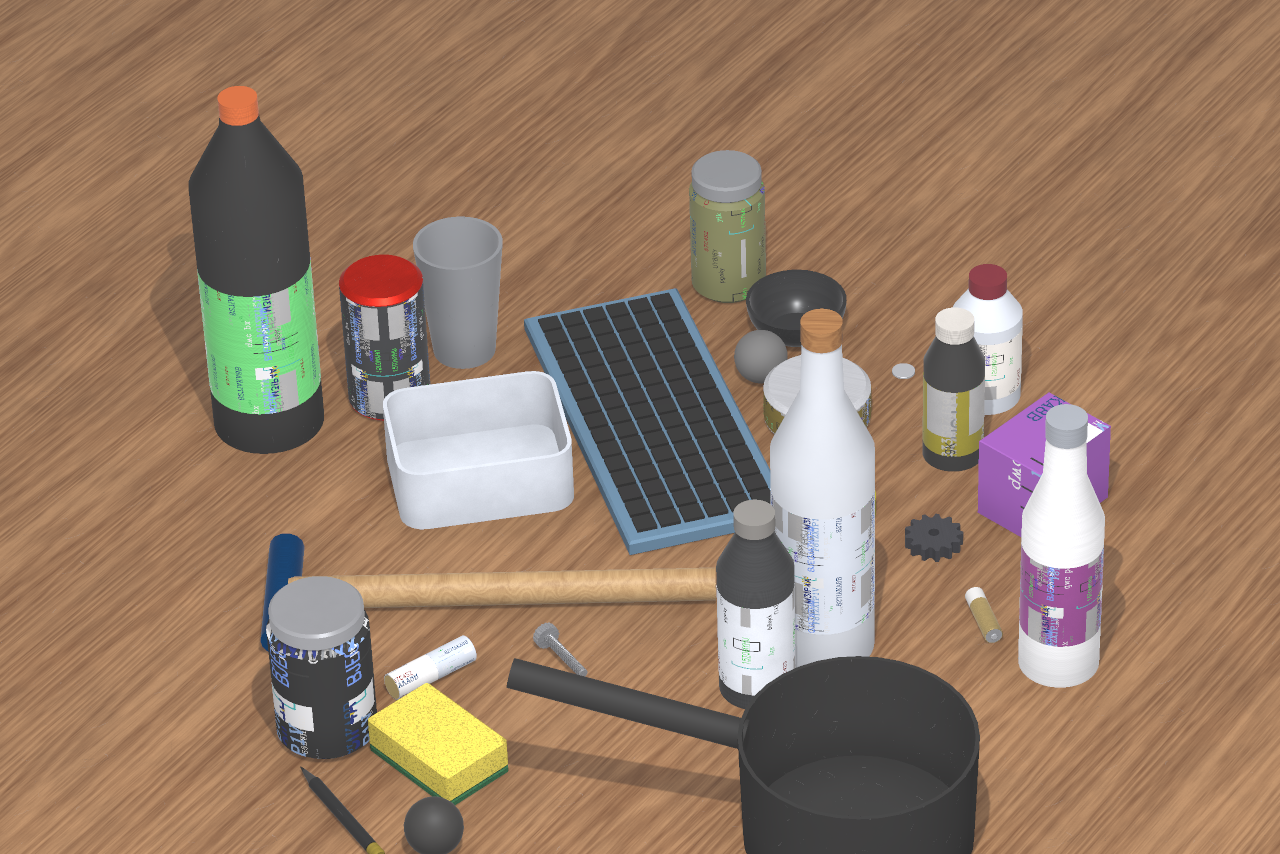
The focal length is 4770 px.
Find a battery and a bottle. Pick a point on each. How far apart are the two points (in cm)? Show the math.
Battery: pixel (983, 615), depth ≈ 356.4 cm
Bottle: pixel (826, 501), depth ≈ 343.3 cm
Difference across the image ≈ 15.0 cm
Depth difference = 356.4 − 343.3 = 13.1 cm
Straight-line distance = √(difference across the image² + depth difference²) = √(15.0² + 13.1²) = 19.9 cm
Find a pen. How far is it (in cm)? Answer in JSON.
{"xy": [342, 814], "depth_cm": 342.0}
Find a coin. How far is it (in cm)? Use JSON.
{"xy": [903, 371], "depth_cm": 381.8}
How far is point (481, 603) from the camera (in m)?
3.60
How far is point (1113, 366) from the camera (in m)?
3.82
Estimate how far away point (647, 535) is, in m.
3.65
